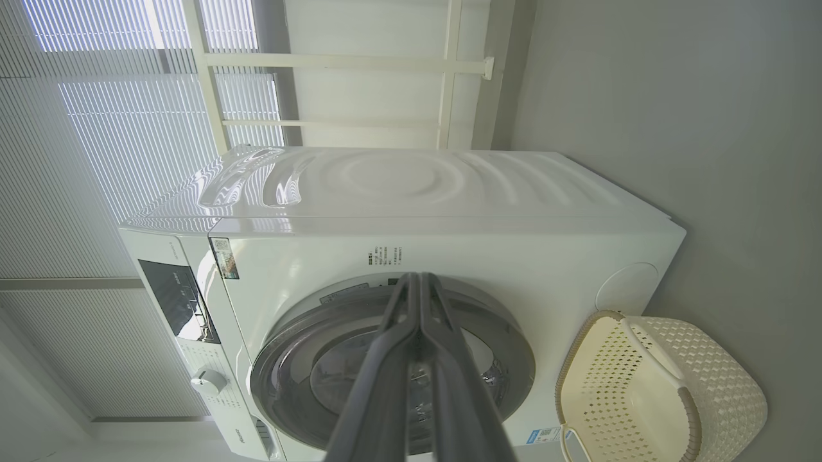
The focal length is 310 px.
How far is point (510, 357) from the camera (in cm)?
50.3
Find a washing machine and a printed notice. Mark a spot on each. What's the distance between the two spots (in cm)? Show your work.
Washing machine: pixel (275, 248), depth ≈ 42.9 cm
Printed notice: pixel (383, 255), depth ≈ 44.4 cm
Offset across the image ≈ 14.8 cm
Depth offset = 44.4 - 42.9 = 1.5 cm
Straight-line distance = √(offset across the image² + depth offset²) = √(14.8² + 1.5²) = 14.9 cm
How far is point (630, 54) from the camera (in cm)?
60.4
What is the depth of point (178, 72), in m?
1.26
